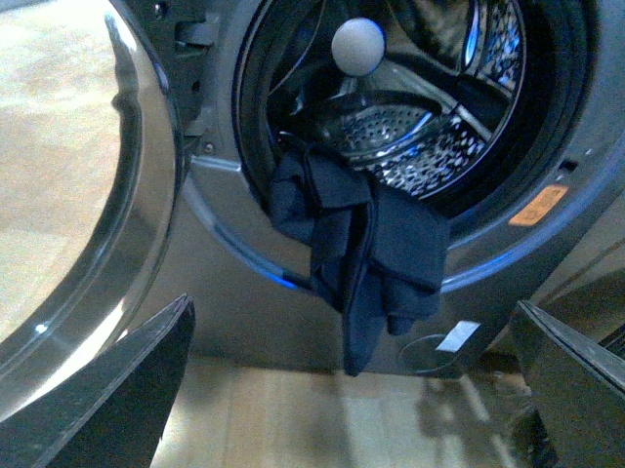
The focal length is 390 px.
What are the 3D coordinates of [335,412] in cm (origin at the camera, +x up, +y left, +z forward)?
(-28.7, -3.9, 64.2)

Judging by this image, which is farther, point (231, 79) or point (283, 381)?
point (283, 381)

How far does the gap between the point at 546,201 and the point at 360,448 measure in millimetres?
449

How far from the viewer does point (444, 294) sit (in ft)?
1.863

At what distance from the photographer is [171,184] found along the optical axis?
25.7cm

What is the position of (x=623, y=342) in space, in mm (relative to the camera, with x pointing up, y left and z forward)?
(-133, -401, 498)

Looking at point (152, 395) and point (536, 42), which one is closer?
point (152, 395)

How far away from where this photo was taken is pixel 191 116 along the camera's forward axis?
14.13 inches

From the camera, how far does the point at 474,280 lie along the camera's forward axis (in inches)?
21.55

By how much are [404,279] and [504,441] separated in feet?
1.462

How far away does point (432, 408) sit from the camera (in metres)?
0.678

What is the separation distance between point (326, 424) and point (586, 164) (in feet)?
1.680

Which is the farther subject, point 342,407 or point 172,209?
point 342,407

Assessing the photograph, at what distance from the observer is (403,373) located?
28.09 inches

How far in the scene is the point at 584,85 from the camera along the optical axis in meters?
0.373

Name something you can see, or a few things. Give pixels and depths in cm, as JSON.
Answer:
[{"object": "clothes", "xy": [355, 244], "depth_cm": 41.7}]

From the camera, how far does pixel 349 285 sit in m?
0.415

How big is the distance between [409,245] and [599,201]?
24.9 centimetres
